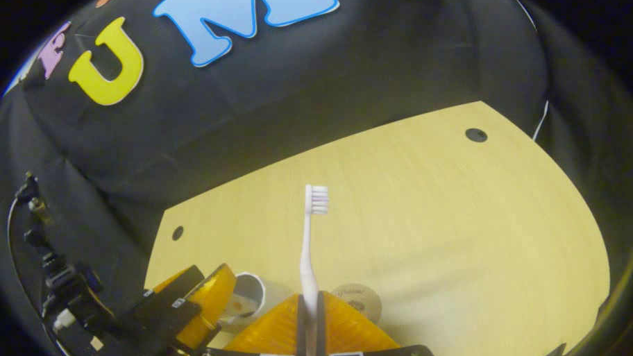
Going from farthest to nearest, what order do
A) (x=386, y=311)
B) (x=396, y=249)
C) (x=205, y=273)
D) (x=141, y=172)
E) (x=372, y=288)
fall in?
(x=141, y=172) > (x=205, y=273) > (x=396, y=249) > (x=372, y=288) > (x=386, y=311)

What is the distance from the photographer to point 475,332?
16.0 cm

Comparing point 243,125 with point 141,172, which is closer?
point 243,125

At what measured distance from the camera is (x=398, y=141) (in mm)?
496

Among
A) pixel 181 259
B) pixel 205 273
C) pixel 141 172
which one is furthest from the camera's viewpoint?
pixel 141 172

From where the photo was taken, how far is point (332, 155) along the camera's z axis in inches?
21.71

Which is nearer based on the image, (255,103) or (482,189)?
(482,189)

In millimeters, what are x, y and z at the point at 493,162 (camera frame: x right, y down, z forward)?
(352, -50, 345)

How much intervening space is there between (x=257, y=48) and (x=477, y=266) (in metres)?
0.593

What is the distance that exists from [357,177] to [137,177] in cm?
73.4

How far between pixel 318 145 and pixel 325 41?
12.18 inches

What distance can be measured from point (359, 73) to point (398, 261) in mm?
438

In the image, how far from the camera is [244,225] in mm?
472

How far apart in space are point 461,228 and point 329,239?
223 mm

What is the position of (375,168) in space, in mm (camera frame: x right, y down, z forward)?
(124, -25, 462)

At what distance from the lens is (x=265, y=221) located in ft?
1.510

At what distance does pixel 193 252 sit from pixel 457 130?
2.377ft

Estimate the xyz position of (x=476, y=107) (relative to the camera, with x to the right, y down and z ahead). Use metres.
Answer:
(0.452, -0.246, 0.488)

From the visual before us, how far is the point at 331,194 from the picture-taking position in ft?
1.474

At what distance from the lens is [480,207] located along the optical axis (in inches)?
11.55

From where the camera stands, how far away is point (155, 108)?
460 mm

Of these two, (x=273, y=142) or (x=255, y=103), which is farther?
(x=273, y=142)

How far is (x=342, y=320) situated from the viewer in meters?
0.093
